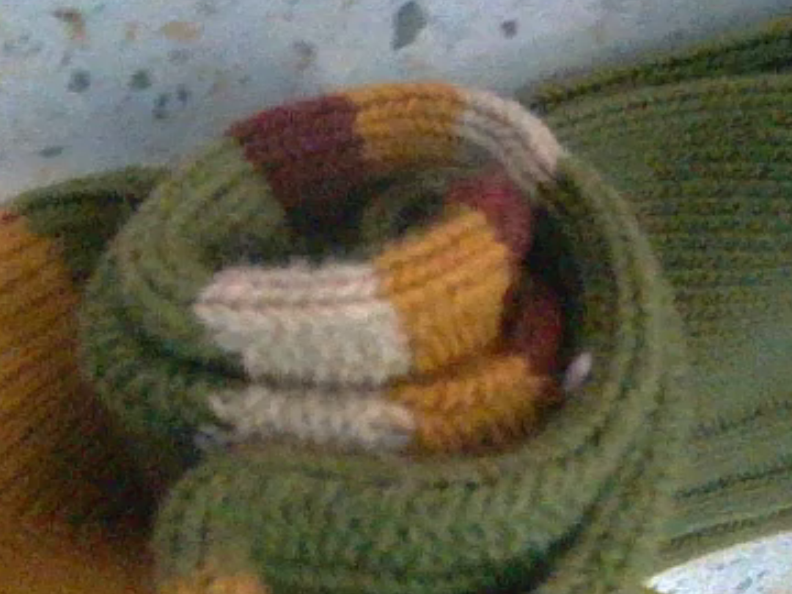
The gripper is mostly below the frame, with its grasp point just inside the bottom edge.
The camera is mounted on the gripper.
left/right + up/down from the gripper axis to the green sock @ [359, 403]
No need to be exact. Right by 0cm; up by 4cm.
